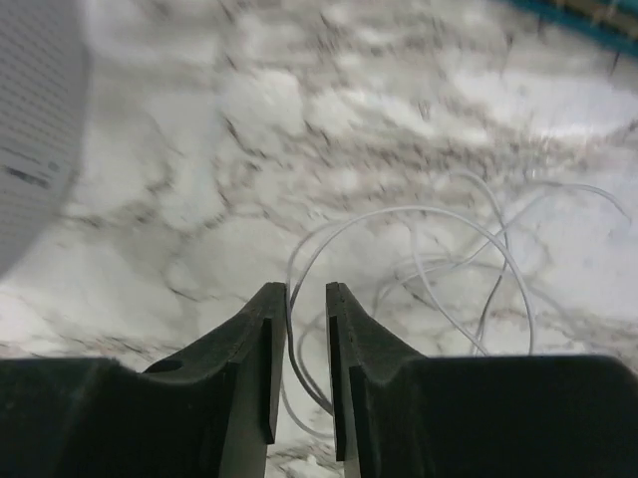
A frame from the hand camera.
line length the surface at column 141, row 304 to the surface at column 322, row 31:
17.6 cm
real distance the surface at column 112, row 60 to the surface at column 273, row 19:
8.7 cm
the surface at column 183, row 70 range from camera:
19.0 cm
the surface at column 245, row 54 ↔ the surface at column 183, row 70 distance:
3.3 cm
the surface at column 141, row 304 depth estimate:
22.7 cm
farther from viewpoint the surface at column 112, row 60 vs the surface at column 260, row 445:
The surface at column 112, row 60
